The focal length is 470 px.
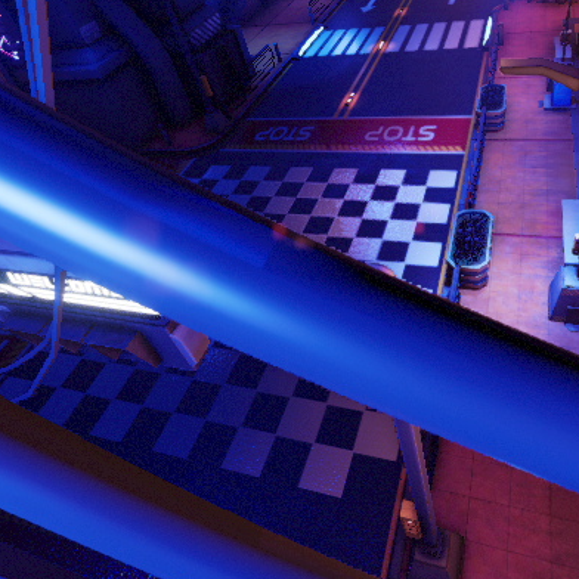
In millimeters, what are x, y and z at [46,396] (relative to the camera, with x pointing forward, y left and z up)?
(13863, 6148, -2628)

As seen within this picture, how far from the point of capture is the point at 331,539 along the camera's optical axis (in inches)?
372

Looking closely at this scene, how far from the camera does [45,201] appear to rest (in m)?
0.66

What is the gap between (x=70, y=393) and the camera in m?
13.7

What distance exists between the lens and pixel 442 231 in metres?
13.8

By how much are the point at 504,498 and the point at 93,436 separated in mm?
9323

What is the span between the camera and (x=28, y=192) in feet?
2.15

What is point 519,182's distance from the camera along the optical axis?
14.0 meters

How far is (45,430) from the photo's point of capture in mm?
1324

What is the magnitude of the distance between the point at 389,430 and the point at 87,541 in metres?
9.75

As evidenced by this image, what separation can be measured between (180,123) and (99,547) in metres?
23.2

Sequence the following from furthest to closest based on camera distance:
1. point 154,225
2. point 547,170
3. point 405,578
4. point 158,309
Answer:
point 547,170 → point 405,578 → point 158,309 → point 154,225

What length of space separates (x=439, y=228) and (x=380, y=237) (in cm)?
184

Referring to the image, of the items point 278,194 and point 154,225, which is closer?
point 154,225

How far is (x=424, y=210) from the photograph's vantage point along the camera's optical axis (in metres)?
14.6

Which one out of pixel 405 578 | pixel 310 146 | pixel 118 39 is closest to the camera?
pixel 405 578

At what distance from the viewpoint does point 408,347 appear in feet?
2.14

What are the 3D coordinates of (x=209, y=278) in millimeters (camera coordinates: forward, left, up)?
(662, 103, 20)

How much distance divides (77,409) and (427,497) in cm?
989

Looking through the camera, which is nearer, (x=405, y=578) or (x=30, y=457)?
(x=30, y=457)

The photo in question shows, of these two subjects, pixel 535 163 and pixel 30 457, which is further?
pixel 535 163

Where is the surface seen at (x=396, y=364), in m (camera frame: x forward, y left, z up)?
(0.65, -0.15, -0.10)

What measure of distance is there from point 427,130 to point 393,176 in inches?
125
